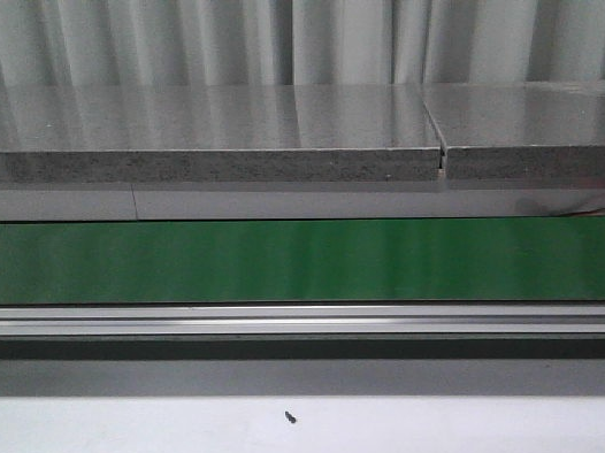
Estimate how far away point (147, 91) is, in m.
1.27
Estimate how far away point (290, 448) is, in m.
0.34
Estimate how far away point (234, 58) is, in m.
1.29
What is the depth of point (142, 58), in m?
1.25
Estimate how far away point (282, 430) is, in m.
0.35
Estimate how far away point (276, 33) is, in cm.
121.7
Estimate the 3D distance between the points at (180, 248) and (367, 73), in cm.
88.0
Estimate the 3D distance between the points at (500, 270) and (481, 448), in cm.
12.4
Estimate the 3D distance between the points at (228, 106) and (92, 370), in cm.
98.3
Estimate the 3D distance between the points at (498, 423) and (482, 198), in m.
0.37
